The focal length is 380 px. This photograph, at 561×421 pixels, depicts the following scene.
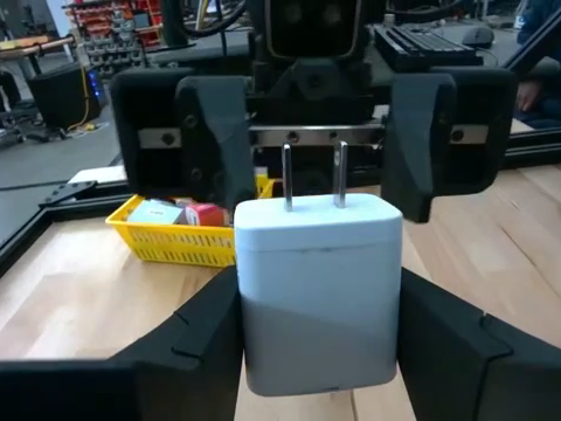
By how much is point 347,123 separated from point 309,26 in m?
0.049

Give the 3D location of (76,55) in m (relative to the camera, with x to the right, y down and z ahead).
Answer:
(-2.477, -1.884, 4.615)

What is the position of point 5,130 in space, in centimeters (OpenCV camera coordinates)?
(-279.1, -81.3, 384.9)

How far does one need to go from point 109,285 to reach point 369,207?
36.1cm

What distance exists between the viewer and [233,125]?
0.479 ft

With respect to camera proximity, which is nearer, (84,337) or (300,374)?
(300,374)

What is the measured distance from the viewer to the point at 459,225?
39.6 cm

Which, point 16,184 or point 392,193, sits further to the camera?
point 16,184

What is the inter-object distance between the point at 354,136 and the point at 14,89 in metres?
5.015

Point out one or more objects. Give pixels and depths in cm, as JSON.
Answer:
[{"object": "charger", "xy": [317, 291], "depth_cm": 8.3}]

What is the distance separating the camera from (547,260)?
0.334m

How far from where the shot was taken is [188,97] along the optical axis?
156 millimetres

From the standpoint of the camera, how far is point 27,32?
167.33 inches

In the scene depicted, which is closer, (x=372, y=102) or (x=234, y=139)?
(x=234, y=139)

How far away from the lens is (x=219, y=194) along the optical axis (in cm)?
17.1

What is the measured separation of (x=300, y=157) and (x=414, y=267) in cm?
21.2

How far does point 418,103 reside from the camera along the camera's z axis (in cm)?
15.6

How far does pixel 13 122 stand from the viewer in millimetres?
4003
